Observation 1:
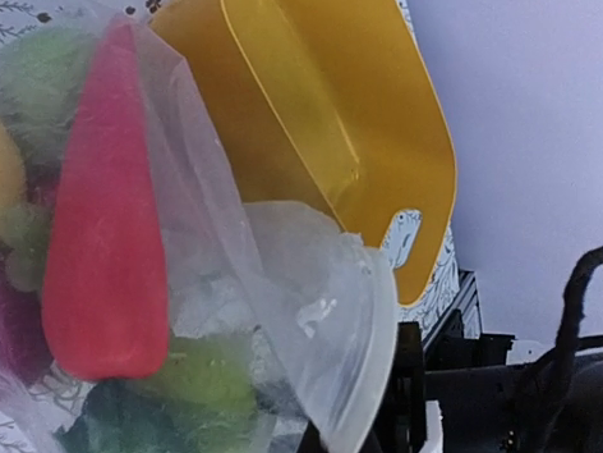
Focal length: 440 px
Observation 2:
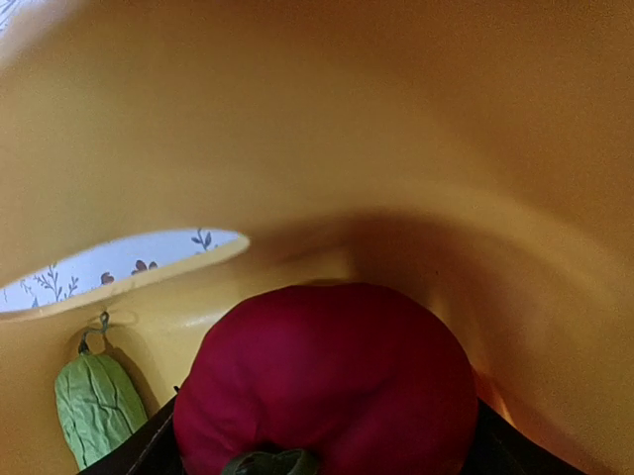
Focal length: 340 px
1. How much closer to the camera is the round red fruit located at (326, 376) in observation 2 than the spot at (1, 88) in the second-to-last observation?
14.7 cm.
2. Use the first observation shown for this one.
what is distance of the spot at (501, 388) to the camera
Approximately 18.4 cm.
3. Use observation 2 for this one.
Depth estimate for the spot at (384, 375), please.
Approximately 6.3 cm.
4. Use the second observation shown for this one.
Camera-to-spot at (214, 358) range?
Approximately 7.1 cm.
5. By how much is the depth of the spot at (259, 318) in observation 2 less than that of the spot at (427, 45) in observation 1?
63.5 cm.
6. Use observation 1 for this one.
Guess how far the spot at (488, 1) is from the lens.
Approximately 61.3 cm.
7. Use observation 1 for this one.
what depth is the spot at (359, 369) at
Approximately 8.5 cm.
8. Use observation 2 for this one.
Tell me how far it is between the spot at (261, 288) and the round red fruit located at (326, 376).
Approximately 6.9 cm.
